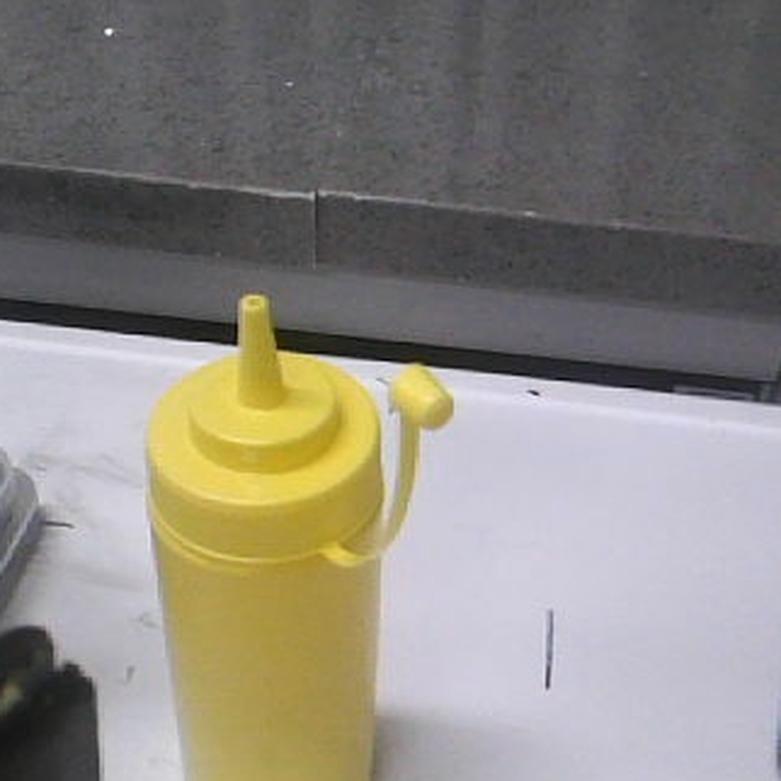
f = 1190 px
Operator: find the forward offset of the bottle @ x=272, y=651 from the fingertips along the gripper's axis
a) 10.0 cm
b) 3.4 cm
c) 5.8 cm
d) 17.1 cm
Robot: d
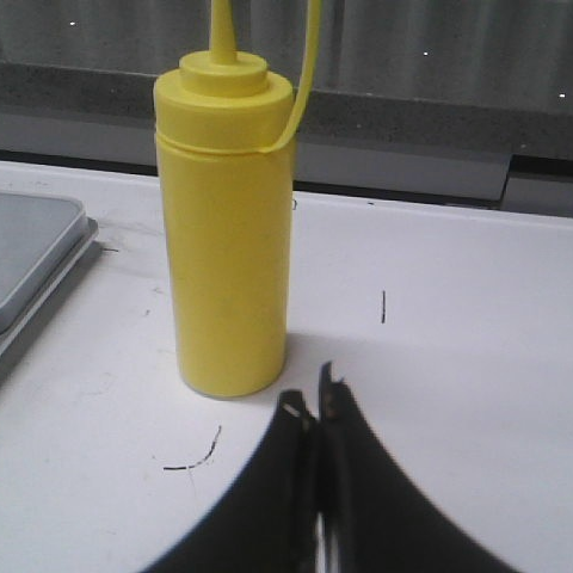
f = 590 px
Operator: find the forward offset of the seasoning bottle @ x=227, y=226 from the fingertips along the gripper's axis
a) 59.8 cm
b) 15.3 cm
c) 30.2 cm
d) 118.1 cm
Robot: b
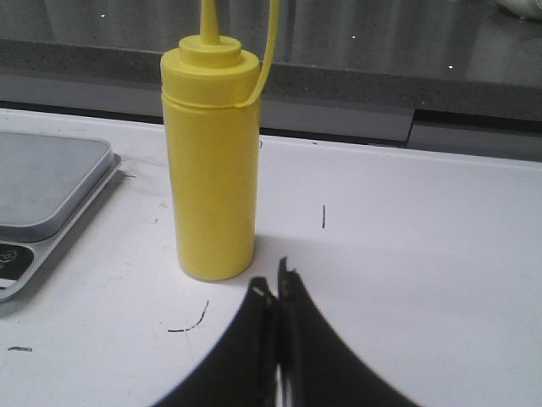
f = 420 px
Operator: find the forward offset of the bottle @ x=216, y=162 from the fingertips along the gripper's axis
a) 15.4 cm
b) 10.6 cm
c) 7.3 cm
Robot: a
